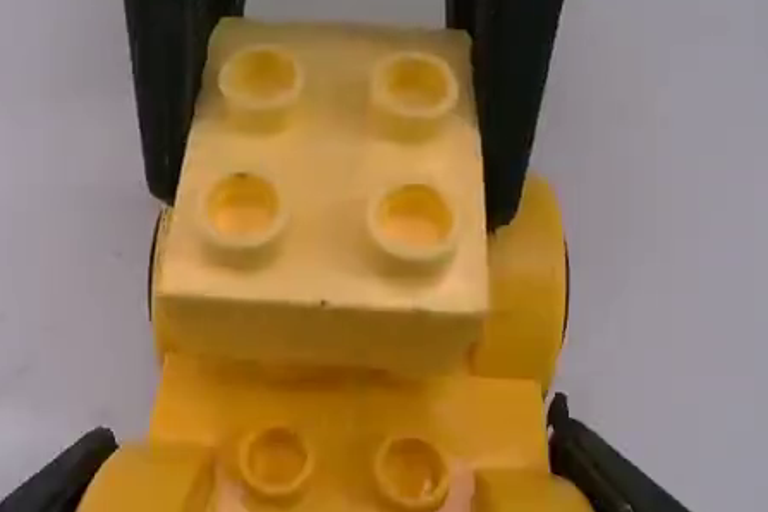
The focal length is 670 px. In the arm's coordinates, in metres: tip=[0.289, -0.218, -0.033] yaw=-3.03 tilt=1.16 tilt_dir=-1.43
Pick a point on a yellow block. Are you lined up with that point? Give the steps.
Yellow block: at (327, 232)
Going straight down, the gripper lands at: (332, 461)
Gap right in the image ~ 0.002 m
Gap up in the image ~ 0.010 m
Image right, in the arm's axes = (cos(yaw), sin(yaw)) = (cos(-3.03), sin(-3.03)) = (-0.994, -0.111)
Image up, in the arm's axes = (-sin(yaw), cos(yaw)) = (0.111, -0.994)
Move = gap right * image right + gap up * image up = 0.002 * (-0.994, -0.111) + 0.010 * (0.111, -0.994) = (-0.001, -0.010) m
New position = tip + move = (0.289, -0.218) + (-0.001, -0.010) = (0.288, -0.228) m
Length of the move = sqrt((-0.001)**2 + (-0.010)**2) = 0.010 m
Lined up (within 0.02 m)? 0.010 < 0.02, so yes
